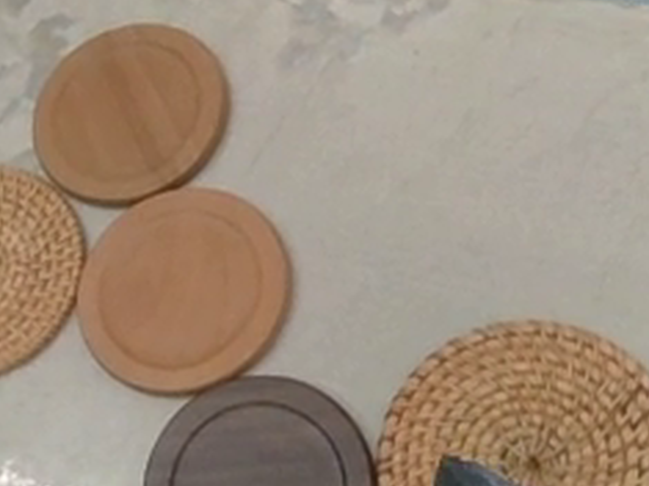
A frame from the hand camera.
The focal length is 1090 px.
**How wide does the tan wooden coaster located at x=128, y=114 measure in mm? Number only.**
90

**How far is the tan wooden coaster located at x=128, y=114 located from the woven coaster located at x=548, y=404 in mm? Number only.**
220

**Range to the tan wooden coaster located at x=128, y=114 in mm? Number only.**
482

